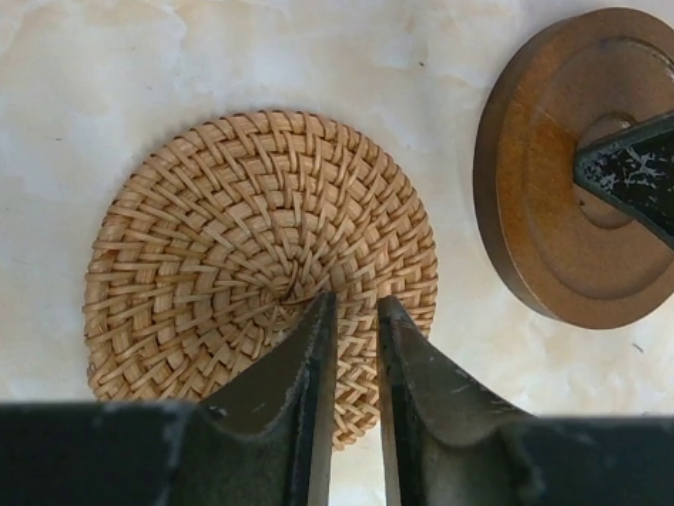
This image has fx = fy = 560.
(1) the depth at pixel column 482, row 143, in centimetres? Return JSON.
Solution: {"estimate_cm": 16.9}
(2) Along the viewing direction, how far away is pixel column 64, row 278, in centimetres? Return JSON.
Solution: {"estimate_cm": 13.3}
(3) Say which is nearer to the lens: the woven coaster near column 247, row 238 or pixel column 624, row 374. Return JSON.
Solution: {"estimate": "woven coaster near column 247, row 238"}
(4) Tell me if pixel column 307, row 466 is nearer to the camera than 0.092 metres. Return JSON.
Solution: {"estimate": true}
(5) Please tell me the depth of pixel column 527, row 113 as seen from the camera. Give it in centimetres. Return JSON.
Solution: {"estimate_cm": 16.8}
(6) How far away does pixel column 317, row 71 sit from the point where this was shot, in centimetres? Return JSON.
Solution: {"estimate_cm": 15.0}
